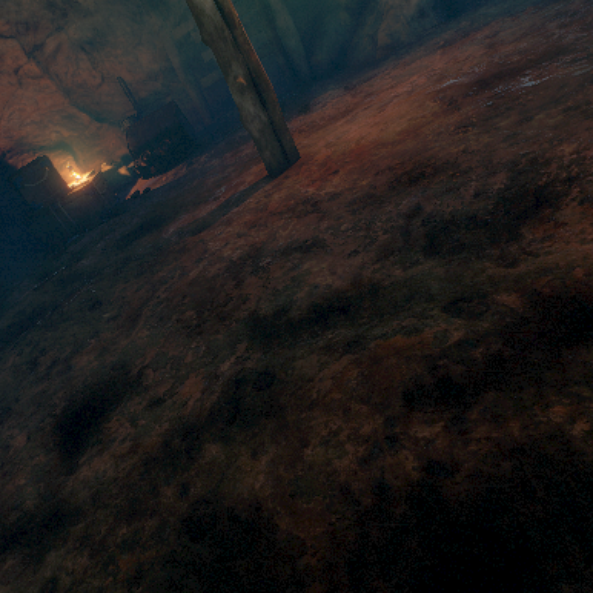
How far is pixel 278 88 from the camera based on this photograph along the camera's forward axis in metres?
13.9

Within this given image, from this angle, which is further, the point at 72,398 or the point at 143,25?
the point at 143,25

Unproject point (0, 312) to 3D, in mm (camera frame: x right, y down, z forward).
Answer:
(-5661, 318, 8876)

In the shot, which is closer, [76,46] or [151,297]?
[151,297]

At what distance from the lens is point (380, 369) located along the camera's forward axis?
10.3 feet

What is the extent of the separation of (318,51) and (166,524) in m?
12.0

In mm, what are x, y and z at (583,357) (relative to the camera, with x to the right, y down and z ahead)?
(1487, 335, 2726)

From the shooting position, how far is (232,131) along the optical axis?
1187cm

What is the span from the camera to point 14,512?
3.64 metres

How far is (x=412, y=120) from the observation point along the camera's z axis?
6.75m

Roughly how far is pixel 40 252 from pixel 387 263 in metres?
10.2

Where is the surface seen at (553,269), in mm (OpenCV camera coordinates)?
(1643, -153, 3395)

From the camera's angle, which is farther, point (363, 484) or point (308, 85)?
point (308, 85)

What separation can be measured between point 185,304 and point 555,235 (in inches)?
137

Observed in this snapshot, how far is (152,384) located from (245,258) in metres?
2.03

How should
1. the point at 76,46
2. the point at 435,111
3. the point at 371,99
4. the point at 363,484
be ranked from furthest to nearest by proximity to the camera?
1. the point at 76,46
2. the point at 371,99
3. the point at 435,111
4. the point at 363,484

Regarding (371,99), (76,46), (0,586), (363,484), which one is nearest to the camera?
(363,484)

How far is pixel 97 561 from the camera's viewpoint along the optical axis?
2.84 m

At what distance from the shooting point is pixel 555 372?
8.88 feet

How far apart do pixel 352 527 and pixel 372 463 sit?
1.19 ft

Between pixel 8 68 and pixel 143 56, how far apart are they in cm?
363

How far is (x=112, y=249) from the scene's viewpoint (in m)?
8.79

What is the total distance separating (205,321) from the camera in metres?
4.86
